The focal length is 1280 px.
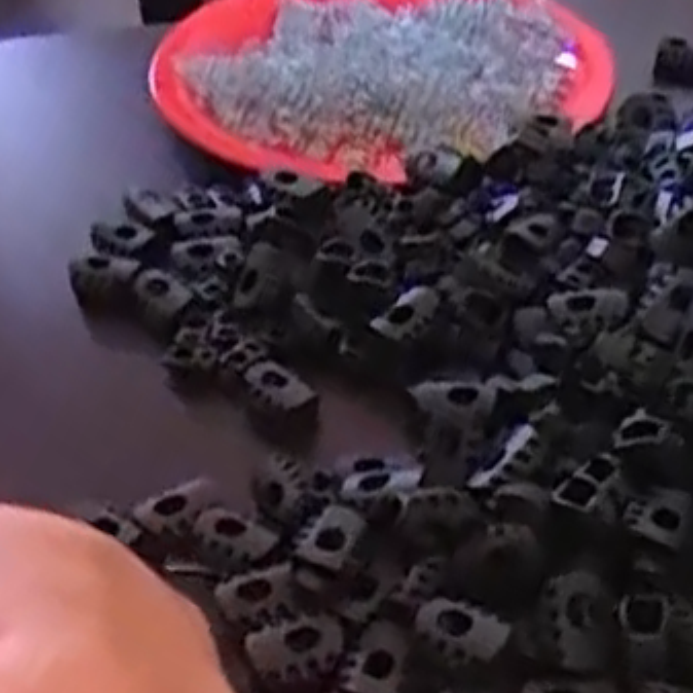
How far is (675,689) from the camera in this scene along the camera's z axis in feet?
0.805

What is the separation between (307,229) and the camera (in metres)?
0.392

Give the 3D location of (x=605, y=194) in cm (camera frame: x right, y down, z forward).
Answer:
(7.5, -4.3, 37.1)

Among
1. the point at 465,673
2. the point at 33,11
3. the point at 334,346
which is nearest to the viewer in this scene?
the point at 465,673

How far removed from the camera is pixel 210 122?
456 mm

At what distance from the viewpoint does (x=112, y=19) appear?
907 mm

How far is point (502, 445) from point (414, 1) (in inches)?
10.67

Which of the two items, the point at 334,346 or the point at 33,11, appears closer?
the point at 334,346

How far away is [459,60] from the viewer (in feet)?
1.606

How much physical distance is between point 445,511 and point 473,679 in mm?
43

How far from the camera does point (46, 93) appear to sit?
3.131 ft

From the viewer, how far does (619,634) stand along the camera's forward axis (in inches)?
10.21

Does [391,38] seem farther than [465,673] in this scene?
Yes

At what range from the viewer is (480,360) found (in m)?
0.335

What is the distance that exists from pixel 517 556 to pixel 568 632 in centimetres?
2.3

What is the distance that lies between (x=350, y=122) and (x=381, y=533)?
0.202 meters

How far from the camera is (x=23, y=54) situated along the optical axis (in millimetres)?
960

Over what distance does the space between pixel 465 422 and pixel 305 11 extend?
0.821 feet

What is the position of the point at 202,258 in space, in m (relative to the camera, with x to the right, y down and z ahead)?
(-0.043, -0.026, 0.395)

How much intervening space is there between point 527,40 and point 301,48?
85mm

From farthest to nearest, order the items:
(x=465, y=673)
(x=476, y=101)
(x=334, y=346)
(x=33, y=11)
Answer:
(x=33, y=11) → (x=476, y=101) → (x=334, y=346) → (x=465, y=673)

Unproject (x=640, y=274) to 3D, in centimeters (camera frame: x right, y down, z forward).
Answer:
(7.8, -1.9, 34.1)

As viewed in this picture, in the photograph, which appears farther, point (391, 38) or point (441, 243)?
point (391, 38)
